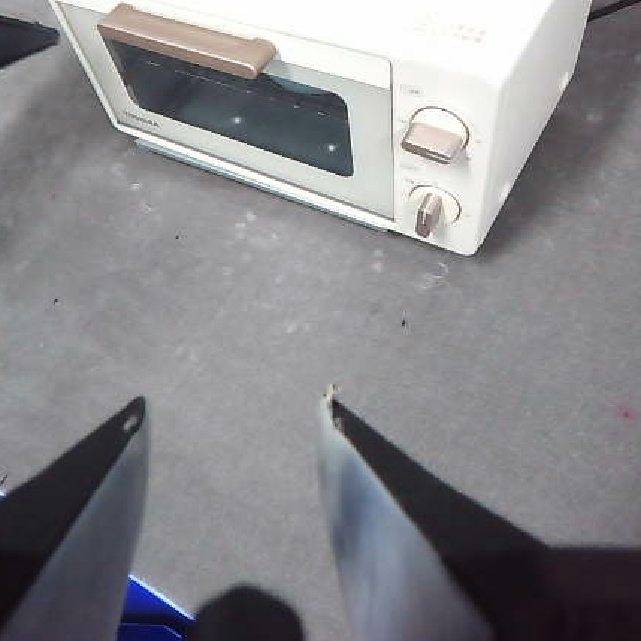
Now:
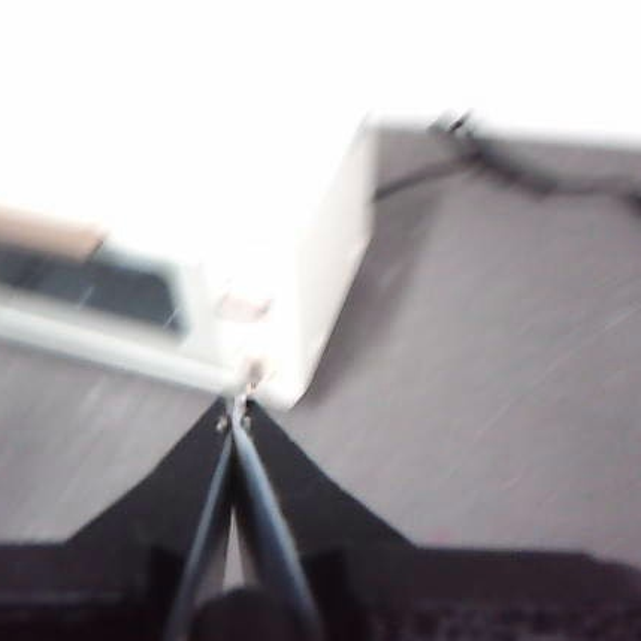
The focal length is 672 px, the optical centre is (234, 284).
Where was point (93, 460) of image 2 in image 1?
[243, 290]
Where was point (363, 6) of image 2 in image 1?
out of view
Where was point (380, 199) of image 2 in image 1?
[601, 17]
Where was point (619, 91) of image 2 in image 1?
out of view
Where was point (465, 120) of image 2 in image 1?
out of view
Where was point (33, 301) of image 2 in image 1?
[188, 118]
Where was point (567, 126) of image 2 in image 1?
out of view
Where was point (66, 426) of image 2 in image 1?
[216, 253]
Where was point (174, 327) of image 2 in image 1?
[340, 159]
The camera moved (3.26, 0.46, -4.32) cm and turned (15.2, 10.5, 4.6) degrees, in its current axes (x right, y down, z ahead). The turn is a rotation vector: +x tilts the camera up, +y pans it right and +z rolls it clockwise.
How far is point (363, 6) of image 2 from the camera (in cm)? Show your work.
Match in image 1: out of view, so can't triangulate
Depth ≈ 77.6 cm
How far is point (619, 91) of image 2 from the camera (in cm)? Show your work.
Match in image 1: out of view, so can't triangulate
Depth ≈ 75.0 cm
